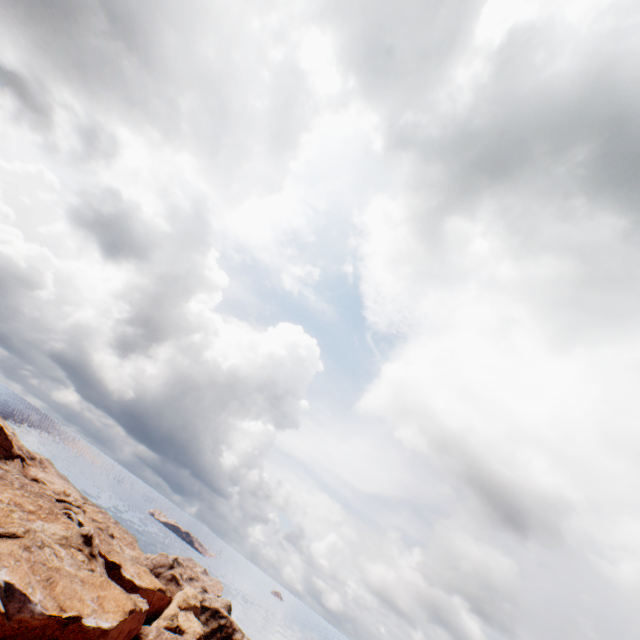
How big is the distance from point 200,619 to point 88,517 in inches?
1422

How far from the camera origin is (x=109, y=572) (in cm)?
5878

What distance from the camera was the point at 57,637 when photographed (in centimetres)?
3206

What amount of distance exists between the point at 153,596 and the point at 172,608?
14.9 ft

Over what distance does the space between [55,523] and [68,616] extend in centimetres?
2804

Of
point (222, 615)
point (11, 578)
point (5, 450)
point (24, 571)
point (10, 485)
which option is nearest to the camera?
point (11, 578)

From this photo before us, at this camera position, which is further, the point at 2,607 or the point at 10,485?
the point at 10,485

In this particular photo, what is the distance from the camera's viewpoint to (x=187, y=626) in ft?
206

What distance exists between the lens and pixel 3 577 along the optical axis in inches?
1123

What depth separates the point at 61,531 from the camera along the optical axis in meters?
51.0

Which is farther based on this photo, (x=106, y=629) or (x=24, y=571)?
(x=106, y=629)

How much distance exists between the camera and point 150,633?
171ft

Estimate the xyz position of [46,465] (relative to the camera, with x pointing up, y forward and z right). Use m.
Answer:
(-35.81, 78.75, -67.31)

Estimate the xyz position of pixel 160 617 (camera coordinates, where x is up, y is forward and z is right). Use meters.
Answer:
(-56.45, 60.72, -30.26)

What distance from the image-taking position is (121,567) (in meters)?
59.8

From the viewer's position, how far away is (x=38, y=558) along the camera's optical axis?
37.2 m

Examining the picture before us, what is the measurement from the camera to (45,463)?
7894 cm

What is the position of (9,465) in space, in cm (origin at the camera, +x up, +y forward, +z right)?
(-2930, 6444, -6252)

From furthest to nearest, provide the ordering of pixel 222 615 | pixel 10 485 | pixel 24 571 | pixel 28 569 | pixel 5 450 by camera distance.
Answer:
pixel 222 615 > pixel 5 450 > pixel 10 485 > pixel 28 569 > pixel 24 571

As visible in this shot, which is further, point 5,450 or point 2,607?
point 5,450

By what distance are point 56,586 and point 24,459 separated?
158 ft

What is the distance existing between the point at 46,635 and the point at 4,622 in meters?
5.97

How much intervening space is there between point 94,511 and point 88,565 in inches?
1135
